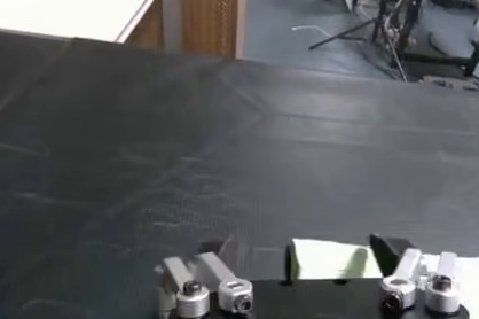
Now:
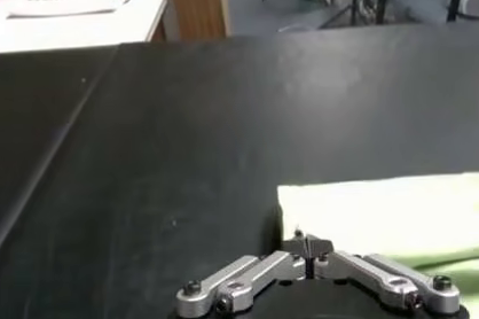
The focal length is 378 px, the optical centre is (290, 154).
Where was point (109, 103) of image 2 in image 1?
[7, 161]
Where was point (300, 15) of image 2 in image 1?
[317, 17]
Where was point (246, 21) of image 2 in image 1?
[260, 10]
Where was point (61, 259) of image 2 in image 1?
out of view
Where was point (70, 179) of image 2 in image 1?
out of view
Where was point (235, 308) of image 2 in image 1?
moved
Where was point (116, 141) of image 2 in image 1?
out of view
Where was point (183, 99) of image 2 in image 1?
[144, 178]
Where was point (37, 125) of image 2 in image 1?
out of view
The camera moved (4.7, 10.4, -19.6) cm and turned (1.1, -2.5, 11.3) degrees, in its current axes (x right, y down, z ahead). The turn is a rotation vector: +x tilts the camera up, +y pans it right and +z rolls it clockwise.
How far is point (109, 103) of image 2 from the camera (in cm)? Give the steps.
Match in image 1: (7, 161)
Lens distortion: small
Corrected for the turn = (7, 161) rotated by (-1.1, 2.5, -11.3) degrees = (39, 220)
Parallax in y = 220 - 103 = 117 px
Pixels from centre = 220 - 154 = 66 px
Depth = (focal length * move down - pixels from centre * move ahead) / parallax = (378 * 10.4 - 66 * (-19.6)) / 117 = (3931.2 - (-1293.6)) / 117 = 5224.8 / 117 = 44.7 cm
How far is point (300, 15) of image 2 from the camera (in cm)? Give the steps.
Match in image 1: (317, 17)
Lens distortion: small
Corrected for the turn = (317, 17) rotated by (-1.1, 2.5, -11.3) degrees = (307, 21)
Parallax in x = 307 - 300 = 7 px, too small to triangulate
Depth by eye: about 292.2 cm
